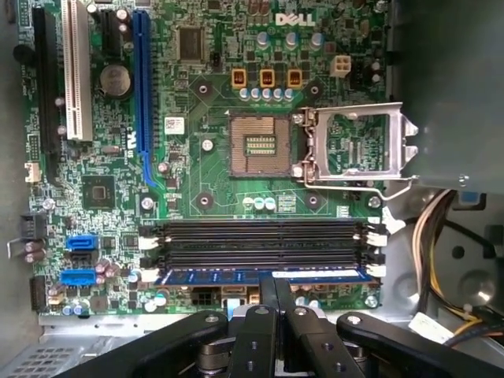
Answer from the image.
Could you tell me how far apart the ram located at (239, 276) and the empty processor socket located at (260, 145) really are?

approximately 0.088 metres

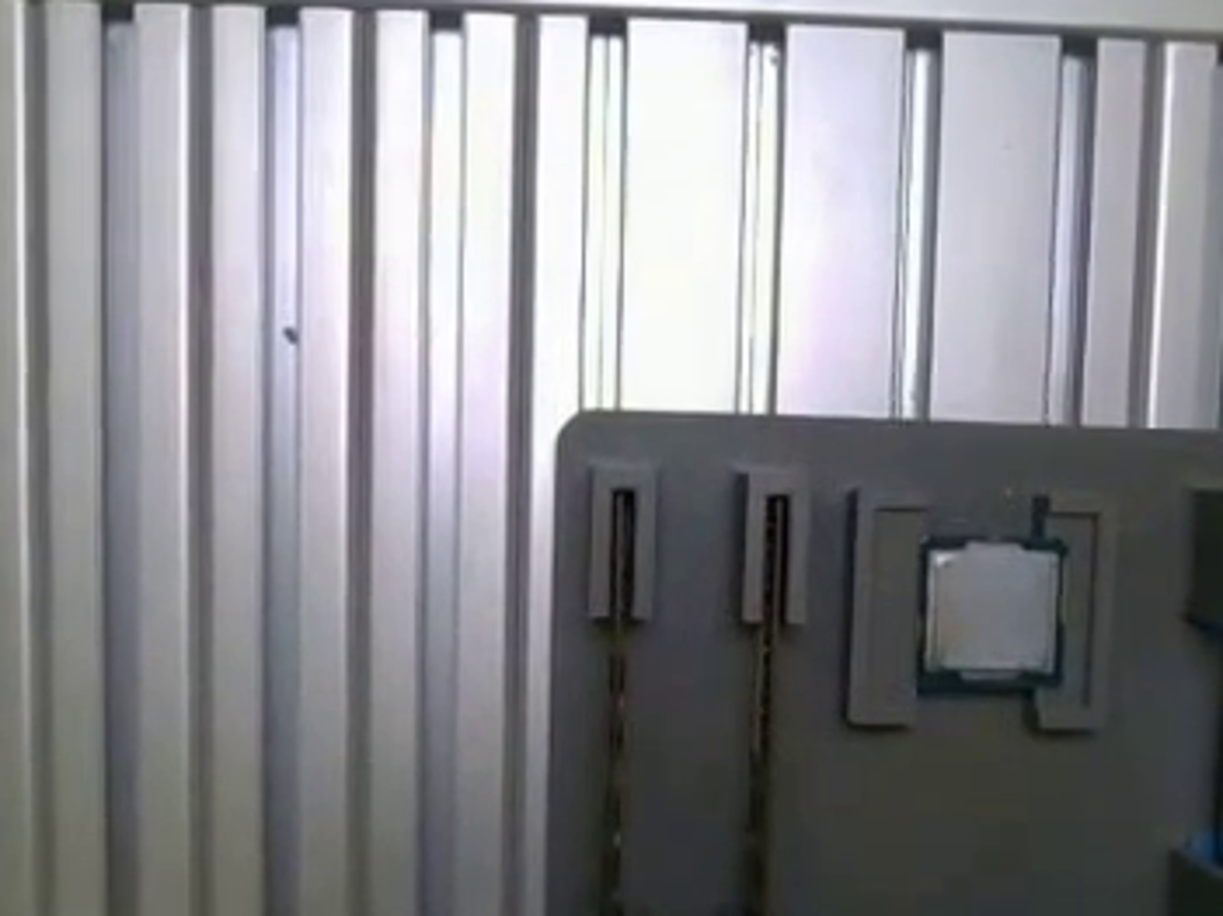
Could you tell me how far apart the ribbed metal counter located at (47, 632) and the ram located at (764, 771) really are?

approximately 0.183 metres

